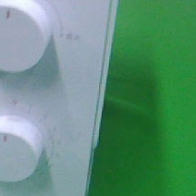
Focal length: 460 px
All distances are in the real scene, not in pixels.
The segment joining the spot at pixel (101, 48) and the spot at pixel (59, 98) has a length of 3.8 cm.
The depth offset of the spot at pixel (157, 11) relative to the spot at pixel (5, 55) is 66.2 cm.
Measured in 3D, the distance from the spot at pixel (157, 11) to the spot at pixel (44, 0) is 68.4 cm.
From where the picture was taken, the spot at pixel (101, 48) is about 24.5 cm away.
